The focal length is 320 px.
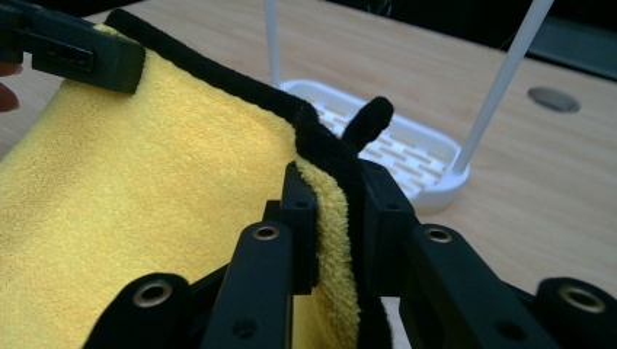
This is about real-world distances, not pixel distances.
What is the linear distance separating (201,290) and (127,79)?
12.2 centimetres

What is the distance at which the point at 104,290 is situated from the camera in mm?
121

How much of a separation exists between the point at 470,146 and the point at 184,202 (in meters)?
0.164

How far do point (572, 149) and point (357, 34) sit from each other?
0.916 feet

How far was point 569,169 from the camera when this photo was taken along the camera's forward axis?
253 mm

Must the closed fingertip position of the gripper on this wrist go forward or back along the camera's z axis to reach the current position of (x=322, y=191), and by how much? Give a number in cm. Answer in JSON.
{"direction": "back", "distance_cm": 2.5}

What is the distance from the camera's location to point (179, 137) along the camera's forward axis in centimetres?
13.4

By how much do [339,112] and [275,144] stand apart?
6.59 inches

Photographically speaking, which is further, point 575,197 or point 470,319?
point 575,197

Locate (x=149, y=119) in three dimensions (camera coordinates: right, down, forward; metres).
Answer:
(-0.073, -0.025, 0.145)

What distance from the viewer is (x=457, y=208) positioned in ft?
0.719

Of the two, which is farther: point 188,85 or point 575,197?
point 575,197

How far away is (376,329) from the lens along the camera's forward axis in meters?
0.079

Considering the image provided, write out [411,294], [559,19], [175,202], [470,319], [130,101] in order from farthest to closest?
[559,19]
[130,101]
[175,202]
[411,294]
[470,319]

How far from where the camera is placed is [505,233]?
0.206 meters

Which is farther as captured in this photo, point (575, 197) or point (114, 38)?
point (575, 197)

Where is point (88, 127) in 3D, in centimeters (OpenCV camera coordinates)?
(-10.4, -2.2, 14.9)

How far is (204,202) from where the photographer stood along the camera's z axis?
0.392 feet

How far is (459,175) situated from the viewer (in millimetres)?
205

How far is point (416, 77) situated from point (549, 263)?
8.89 inches

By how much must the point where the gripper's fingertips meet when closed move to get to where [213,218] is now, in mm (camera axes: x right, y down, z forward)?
(-44, 10, 4)

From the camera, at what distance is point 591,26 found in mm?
1209

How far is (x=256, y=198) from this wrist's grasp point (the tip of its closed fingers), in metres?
0.027

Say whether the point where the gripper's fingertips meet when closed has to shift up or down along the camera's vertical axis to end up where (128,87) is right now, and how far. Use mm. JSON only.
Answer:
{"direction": "up", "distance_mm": 46}

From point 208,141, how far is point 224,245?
42 millimetres

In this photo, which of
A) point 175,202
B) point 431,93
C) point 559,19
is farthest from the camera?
point 559,19

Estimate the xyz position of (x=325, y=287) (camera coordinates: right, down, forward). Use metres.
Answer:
(0.004, 0.029, 0.082)
